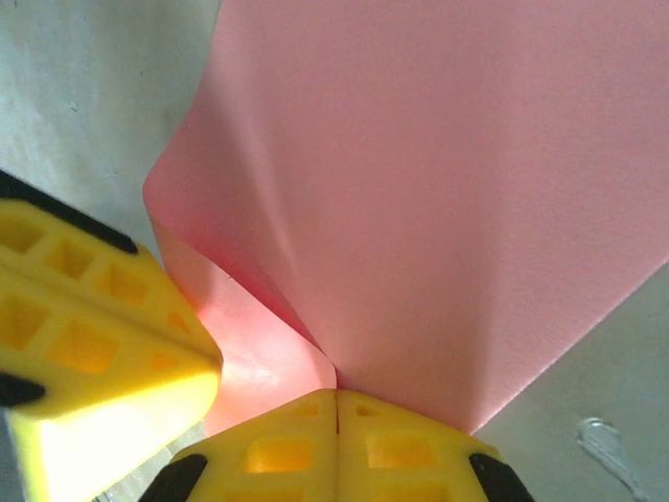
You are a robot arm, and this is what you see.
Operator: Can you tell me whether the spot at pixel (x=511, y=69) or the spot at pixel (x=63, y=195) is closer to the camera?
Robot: spot at pixel (x=511, y=69)
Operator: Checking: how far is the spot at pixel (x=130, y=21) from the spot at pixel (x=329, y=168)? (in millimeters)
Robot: 83
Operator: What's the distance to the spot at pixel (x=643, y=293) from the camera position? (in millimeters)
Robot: 55
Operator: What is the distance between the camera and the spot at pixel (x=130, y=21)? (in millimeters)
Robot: 116
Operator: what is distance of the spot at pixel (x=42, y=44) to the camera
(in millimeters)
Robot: 154
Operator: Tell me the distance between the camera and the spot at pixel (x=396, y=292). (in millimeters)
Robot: 79
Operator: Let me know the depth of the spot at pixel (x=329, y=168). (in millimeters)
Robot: 83
